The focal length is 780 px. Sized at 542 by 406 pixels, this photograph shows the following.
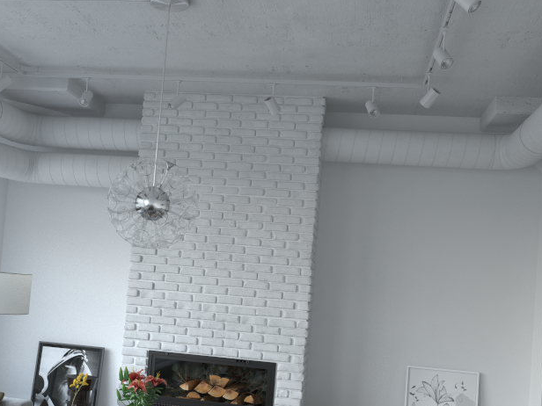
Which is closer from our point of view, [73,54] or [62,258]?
[73,54]

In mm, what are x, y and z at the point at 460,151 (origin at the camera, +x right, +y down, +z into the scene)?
(1638, -442, 6973)

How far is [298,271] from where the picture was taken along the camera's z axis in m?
6.88

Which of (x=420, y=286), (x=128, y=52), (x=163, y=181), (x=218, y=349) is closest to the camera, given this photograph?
(x=163, y=181)

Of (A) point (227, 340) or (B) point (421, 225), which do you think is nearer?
(A) point (227, 340)

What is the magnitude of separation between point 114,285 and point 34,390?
4.30 feet

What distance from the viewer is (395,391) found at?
23.8ft

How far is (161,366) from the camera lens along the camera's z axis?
22.7 ft

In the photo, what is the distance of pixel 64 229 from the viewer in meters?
7.76

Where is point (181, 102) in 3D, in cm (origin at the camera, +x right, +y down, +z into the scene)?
(-74, -83, 644)

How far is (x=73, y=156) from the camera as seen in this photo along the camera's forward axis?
24.2ft

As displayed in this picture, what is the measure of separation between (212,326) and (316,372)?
3.81 ft

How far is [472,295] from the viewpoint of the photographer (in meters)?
7.28

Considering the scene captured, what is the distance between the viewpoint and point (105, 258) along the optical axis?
7683mm

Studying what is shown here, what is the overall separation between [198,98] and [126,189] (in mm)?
2758

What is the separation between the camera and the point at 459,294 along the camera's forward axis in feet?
23.9

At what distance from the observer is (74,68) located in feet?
21.7

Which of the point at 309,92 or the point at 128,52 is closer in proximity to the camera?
the point at 128,52

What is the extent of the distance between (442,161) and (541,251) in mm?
1217

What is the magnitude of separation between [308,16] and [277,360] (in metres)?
3.12

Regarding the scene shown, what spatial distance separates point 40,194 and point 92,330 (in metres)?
1.49

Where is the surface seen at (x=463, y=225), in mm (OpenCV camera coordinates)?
(1764, 212, 7367)

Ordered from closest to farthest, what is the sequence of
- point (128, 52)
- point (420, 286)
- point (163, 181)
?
point (163, 181) → point (128, 52) → point (420, 286)
